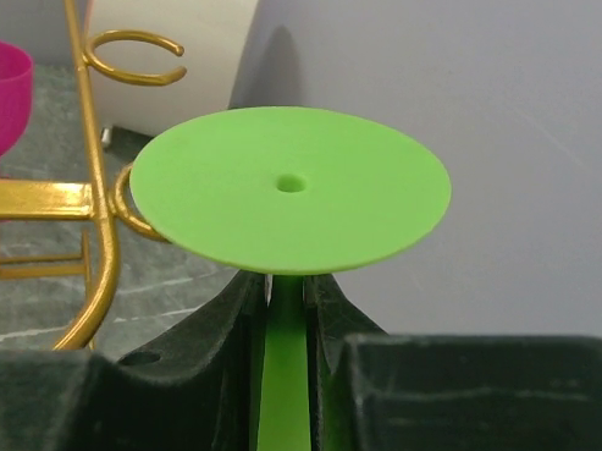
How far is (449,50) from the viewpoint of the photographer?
41.1 cm

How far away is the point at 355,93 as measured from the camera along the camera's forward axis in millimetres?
538

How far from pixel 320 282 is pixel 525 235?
0.950 ft

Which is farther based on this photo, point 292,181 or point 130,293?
point 130,293

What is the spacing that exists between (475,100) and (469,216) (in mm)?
97

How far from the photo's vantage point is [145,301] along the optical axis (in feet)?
1.606

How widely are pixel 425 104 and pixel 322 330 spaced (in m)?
0.392

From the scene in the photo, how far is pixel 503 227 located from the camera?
375mm

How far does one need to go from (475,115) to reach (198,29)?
31.2cm

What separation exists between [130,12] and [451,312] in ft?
1.468

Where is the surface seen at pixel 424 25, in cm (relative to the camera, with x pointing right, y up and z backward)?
(11.4, 18.6, -43.6)

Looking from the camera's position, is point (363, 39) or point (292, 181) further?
point (363, 39)

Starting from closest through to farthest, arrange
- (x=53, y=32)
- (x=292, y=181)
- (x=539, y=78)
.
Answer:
(x=292, y=181)
(x=539, y=78)
(x=53, y=32)

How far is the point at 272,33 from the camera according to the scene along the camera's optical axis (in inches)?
27.85

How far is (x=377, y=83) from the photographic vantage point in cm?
50.1

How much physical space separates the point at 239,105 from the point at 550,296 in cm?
62.3

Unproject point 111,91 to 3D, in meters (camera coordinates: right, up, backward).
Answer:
(-0.220, 0.156, -0.555)

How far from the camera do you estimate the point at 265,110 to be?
13.9 cm

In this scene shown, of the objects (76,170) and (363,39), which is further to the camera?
(76,170)

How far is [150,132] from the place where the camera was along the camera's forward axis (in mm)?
611

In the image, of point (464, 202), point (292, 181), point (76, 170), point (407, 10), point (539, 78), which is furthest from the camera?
point (76, 170)

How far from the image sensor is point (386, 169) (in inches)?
4.56

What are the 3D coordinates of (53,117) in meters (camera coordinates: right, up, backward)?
(-0.343, 0.149, -0.659)
